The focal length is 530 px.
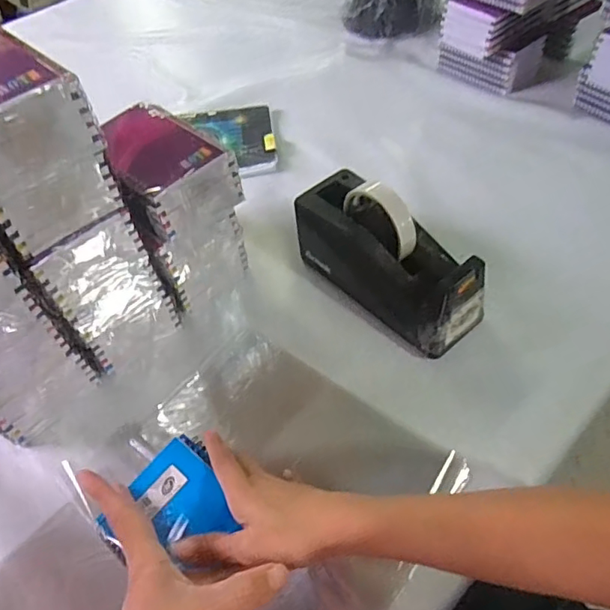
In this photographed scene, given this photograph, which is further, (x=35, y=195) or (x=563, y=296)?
(x=563, y=296)

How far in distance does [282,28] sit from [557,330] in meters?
0.80

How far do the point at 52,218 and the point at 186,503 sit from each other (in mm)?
235

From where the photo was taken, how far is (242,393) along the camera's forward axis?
50.9cm

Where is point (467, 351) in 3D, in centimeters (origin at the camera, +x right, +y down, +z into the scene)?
(15.7, 4.5, 50.8)

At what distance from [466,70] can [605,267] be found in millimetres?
380

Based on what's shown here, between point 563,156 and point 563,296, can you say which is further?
point 563,156

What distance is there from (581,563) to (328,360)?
0.28 m

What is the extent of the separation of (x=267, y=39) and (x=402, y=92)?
0.35 m

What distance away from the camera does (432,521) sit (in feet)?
1.03

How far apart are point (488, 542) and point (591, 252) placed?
43.0cm

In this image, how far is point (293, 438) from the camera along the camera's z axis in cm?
48.0

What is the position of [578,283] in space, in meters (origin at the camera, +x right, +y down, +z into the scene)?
(0.308, -0.024, 0.591)

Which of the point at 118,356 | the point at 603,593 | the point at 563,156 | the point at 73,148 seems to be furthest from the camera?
the point at 563,156

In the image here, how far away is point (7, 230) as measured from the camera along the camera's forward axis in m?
0.38

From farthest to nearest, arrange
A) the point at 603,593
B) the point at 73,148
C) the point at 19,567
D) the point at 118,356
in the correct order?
the point at 118,356 > the point at 19,567 > the point at 73,148 > the point at 603,593

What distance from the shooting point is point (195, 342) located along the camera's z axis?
0.56 meters

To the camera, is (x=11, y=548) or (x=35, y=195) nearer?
(x=35, y=195)

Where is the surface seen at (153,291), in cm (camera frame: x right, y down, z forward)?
(-14.8, -1.3, 51.1)

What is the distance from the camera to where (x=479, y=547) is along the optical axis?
0.30 metres

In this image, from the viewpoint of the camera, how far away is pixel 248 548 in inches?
13.05

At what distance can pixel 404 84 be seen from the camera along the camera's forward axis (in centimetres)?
82.6

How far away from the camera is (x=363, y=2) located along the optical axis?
86.0 cm
